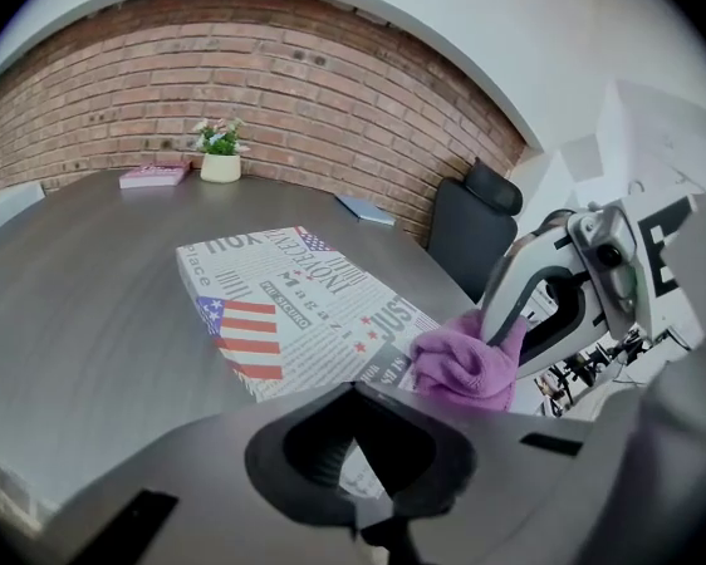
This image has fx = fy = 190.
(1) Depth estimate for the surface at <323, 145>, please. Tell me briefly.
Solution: Approximately 58.5 cm.
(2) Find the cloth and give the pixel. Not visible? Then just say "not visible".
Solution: <465, 364>
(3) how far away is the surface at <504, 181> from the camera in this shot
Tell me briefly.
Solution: Approximately 68.8 cm.
